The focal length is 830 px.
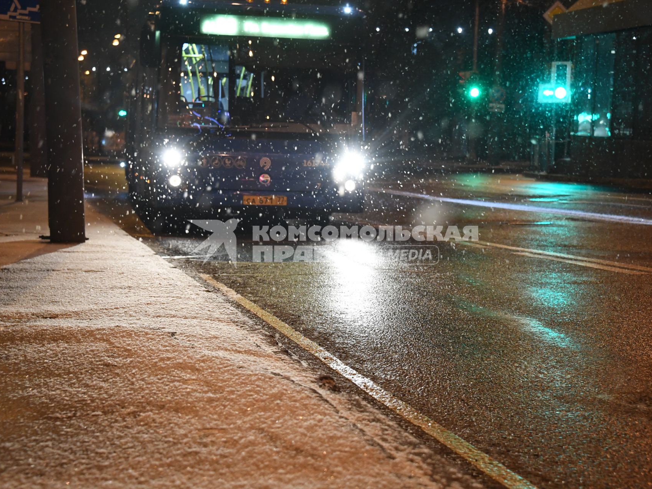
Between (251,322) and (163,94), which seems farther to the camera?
(163,94)

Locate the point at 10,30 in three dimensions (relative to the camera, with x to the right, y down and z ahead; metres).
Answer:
(-6.28, -4.25, 16.60)

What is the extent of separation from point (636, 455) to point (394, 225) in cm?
969

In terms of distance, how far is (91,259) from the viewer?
27.5ft

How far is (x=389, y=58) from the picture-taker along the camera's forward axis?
188 ft

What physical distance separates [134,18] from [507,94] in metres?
41.1

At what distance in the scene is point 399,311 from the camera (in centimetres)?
655

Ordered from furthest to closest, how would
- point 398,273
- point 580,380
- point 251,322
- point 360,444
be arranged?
point 398,273 → point 251,322 → point 580,380 → point 360,444

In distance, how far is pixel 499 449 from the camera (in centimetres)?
363

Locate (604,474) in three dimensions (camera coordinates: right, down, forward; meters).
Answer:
(1.13, 0.93, 3.38)

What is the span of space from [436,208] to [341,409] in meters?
12.9

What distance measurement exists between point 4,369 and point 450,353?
2.63 metres

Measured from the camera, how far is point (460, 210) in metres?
15.9

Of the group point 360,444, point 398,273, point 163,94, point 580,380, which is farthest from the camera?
point 163,94

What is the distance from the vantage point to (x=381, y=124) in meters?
64.4

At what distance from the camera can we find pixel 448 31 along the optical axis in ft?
183

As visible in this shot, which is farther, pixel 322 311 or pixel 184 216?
pixel 184 216

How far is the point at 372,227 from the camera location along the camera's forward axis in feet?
41.7

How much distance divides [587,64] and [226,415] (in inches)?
1206

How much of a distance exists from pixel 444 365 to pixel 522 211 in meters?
11.5

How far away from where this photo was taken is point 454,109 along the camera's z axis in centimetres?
5816

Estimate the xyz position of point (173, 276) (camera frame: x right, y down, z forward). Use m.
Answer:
(-1.39, 0.29, 7.60)
